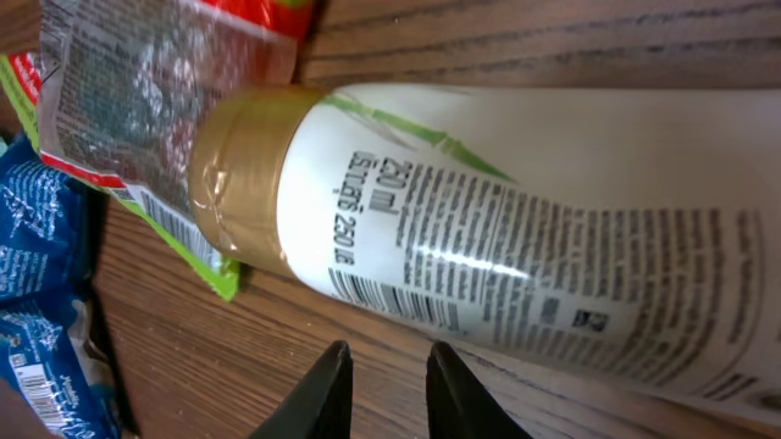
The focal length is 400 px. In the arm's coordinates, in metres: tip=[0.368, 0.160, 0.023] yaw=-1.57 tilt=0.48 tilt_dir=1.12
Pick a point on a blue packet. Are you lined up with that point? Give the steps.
Blue packet: pixel (55, 370)
Going straight down, the gripper lands at: (432, 307)
Offset right in the image ≈ -0.194 m
Offset up in the image ≈ -0.068 m
Image right, in the arm's axes = (cos(yaw), sin(yaw)) = (cos(-1.57), sin(-1.57)) = (0.001, -1.000)
Image up, in the arm's axes = (-sin(yaw), cos(yaw)) = (1.000, 0.001)
Move = offset right × image right + offset up × image up = -0.194 × (0.001, -1.000) + (-0.068) × (1.000, 0.001) = (-0.068, 0.194) m
Target = tip + move = (0.368, 0.160) + (-0.068, 0.194) = (0.300, 0.354) m
Length of the move = √((-0.068)² + 0.194²) = 0.206 m
Lined up (within 0.02 m)? 0.206 ≥ 0.02, so no
